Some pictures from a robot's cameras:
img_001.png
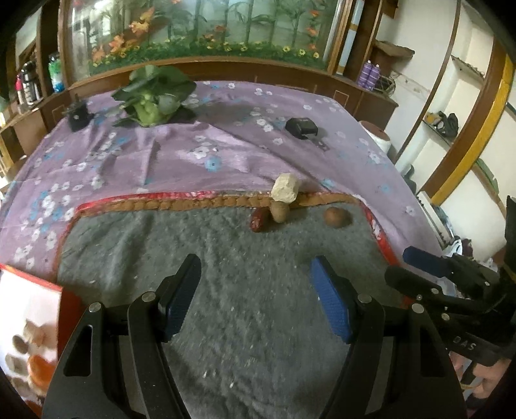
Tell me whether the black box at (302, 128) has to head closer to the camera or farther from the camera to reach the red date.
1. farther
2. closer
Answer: 2
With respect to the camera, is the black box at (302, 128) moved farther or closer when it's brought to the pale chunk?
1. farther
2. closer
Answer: 2
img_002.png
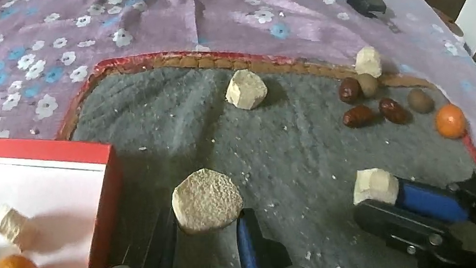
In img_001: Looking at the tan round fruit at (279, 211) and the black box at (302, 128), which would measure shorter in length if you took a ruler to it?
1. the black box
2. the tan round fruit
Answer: 2
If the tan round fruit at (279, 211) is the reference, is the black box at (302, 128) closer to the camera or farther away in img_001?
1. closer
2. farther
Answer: 2
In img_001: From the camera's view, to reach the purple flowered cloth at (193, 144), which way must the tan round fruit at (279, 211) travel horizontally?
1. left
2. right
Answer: 1
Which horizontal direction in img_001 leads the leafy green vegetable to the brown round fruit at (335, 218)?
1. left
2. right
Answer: 2
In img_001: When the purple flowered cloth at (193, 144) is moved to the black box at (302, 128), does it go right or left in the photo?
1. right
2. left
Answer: 1
